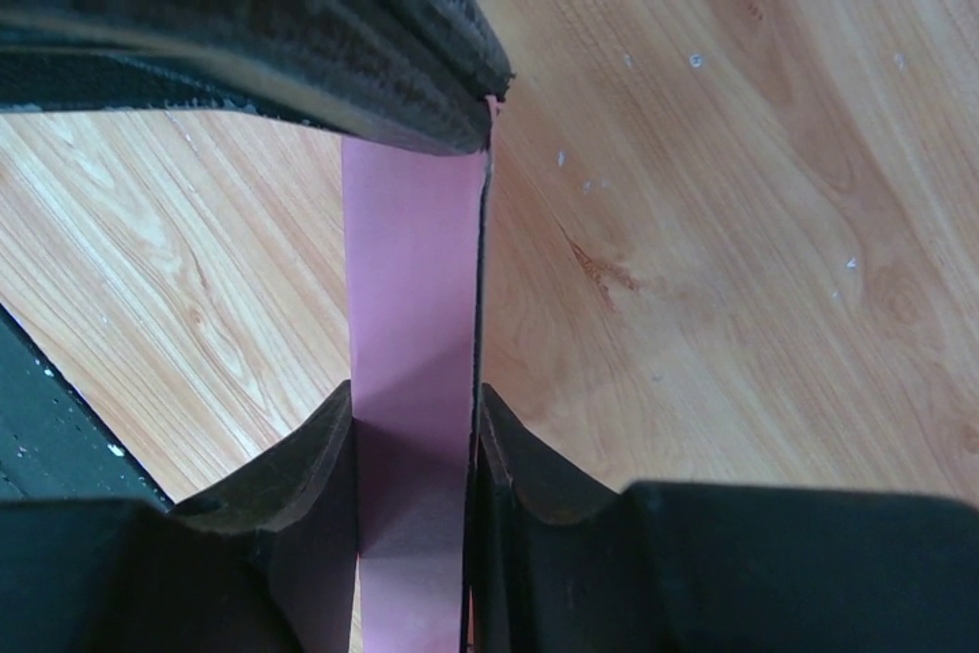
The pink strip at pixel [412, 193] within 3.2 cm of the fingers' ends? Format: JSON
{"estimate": false}
